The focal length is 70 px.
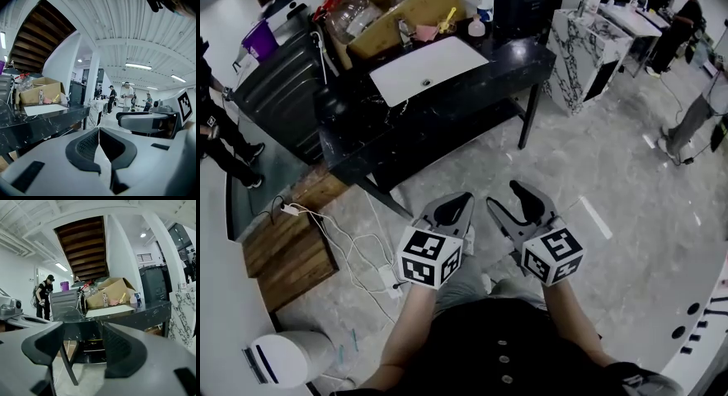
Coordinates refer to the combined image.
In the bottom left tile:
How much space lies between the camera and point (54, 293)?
42.80 inches

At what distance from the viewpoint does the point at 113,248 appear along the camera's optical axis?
173.1 centimetres

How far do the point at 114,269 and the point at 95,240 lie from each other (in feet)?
3.372

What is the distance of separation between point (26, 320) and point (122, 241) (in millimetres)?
1676

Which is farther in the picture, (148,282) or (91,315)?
(148,282)

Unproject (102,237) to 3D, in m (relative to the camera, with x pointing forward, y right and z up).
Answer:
(1.734, 0.203, 1.706)

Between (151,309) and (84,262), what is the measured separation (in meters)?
2.275

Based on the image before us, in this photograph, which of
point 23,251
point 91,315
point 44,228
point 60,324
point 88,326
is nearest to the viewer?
point 60,324

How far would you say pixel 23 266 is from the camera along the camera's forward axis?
142.9cm

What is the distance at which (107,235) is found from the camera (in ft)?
5.825

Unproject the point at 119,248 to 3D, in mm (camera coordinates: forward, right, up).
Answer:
(1421, 512, 1060)

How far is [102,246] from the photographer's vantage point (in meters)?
1.975

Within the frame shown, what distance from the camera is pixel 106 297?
935mm

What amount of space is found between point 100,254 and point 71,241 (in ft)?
3.346

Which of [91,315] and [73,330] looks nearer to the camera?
[73,330]

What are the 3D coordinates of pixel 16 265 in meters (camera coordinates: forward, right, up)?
(1.176, -2.207, 0.821)

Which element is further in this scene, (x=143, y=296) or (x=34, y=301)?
(x=34, y=301)

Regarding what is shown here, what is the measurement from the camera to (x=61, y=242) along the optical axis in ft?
4.831

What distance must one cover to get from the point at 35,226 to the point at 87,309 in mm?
2014

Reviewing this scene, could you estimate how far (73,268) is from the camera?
244.6 cm

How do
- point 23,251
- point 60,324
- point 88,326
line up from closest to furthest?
point 60,324
point 88,326
point 23,251

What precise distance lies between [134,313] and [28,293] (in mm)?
2582

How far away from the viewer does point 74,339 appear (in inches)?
20.34
